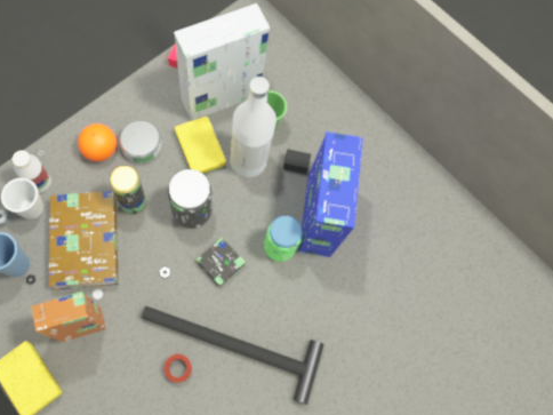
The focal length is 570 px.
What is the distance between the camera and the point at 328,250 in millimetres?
1100

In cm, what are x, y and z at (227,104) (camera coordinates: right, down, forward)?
(-10.4, -22.0, 121.3)

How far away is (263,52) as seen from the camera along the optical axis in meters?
1.082

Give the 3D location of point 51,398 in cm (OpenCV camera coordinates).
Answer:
(-39.1, 33.3, 97.5)

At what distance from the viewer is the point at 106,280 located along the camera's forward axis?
1044 millimetres

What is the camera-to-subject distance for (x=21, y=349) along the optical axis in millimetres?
992

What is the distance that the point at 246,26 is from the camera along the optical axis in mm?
1011

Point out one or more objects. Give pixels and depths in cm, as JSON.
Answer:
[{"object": "sponge", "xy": [200, 145], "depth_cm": 116.2}, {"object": "can", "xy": [141, 141], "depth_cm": 114.2}, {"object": "bottle", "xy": [253, 130], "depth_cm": 99.1}]

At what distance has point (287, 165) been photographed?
1.167m

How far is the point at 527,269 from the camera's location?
3.863 ft

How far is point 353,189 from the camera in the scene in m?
0.970

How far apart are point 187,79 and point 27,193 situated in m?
0.392

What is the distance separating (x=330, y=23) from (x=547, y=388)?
812 millimetres

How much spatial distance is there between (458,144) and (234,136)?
1.438 ft

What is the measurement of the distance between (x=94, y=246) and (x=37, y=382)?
25.9 centimetres
